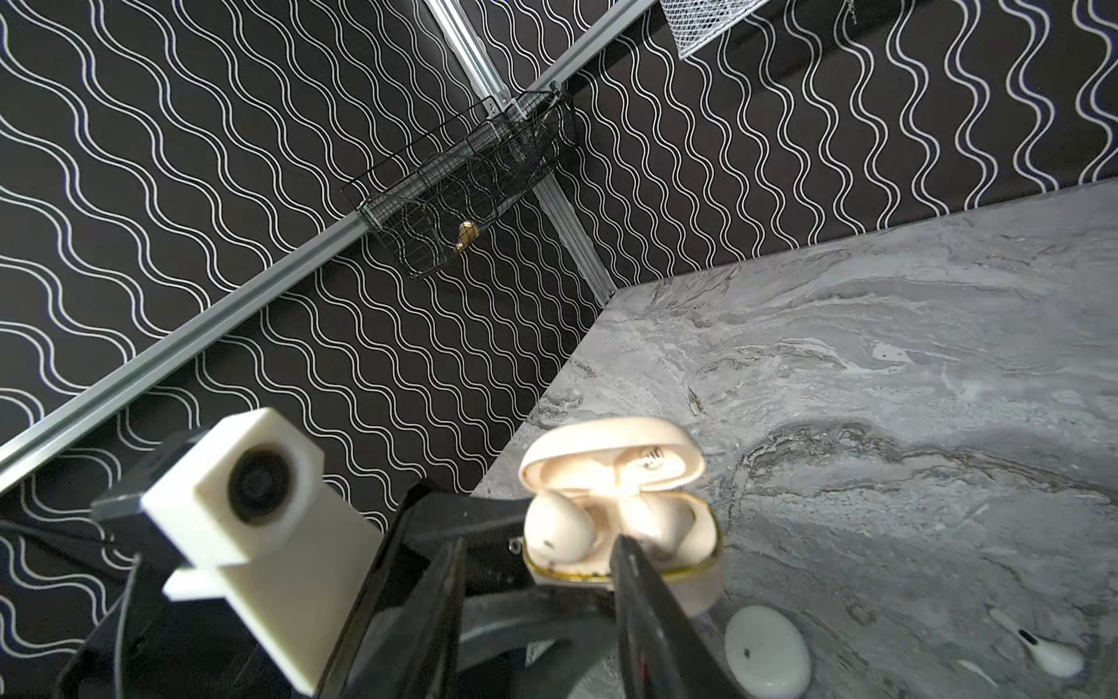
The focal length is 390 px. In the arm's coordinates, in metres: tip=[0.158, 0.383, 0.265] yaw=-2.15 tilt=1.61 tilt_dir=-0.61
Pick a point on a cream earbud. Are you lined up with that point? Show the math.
Cream earbud: at (556, 532)
Going straight down, the gripper lands at: (568, 600)
Offset right in the image ≈ 0.005 m (as if seen from straight overhead; perspective puts the point's pixel left of the landing spot)
Offset up in the image ≈ 0.007 m
Image right, in the arm's axes = (cos(yaw), sin(yaw)) = (cos(-2.15), sin(-2.15)) = (-0.547, -0.837)
Image up, in the arm's axes = (-sin(yaw), cos(yaw)) = (0.837, -0.547)
Move = offset right * image right + offset up * image up = 0.005 * (-0.547, -0.837) + 0.007 * (0.837, -0.547) = (0.003, -0.008) m
Target = tip + move = (0.158, 0.383) + (0.003, -0.008) = (0.161, 0.375) m
Distance to move = sqrt(0.003^2 + (-0.008)^2) = 0.009 m
Lined up (within 0.02 m)? 0.009 < 0.02, so yes
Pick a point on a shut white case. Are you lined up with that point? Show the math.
Shut white case: at (765, 655)
Going straight down, the gripper lands at: (568, 600)
Offset right in the image ≈ 0.019 m
Offset up in the image ≈ 0.082 m (as if seen from straight overhead; perspective puts the point's pixel below the landing spot)
Image right, in the arm's axes = (cos(yaw), sin(yaw)) = (cos(-2.15), sin(-2.15)) = (-0.547, -0.837)
Image up, in the arm's axes = (-sin(yaw), cos(yaw)) = (0.837, -0.547)
Move = offset right * image right + offset up * image up = 0.019 * (-0.547, -0.837) + 0.082 * (0.837, -0.547) = (0.058, -0.061) m
Target = tip + move = (0.158, 0.383) + (0.058, -0.061) = (0.216, 0.322) m
Distance to move = sqrt(0.058^2 + (-0.061)^2) = 0.084 m
Lined up (within 0.02 m)? 0.084 >= 0.02, so no
